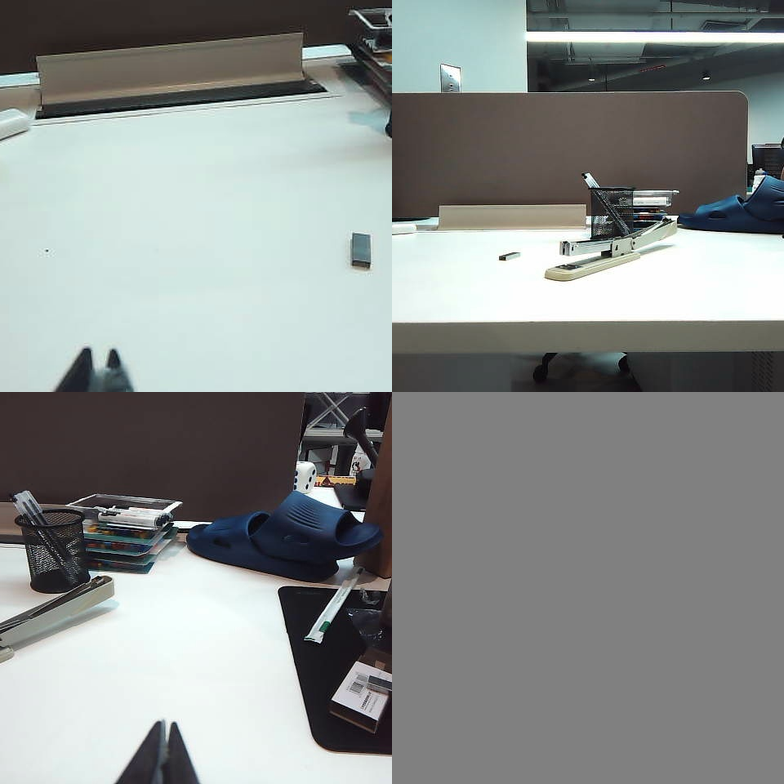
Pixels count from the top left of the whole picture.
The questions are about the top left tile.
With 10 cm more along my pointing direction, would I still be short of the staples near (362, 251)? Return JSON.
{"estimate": true}
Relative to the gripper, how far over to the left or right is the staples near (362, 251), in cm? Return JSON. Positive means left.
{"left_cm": -16.0}
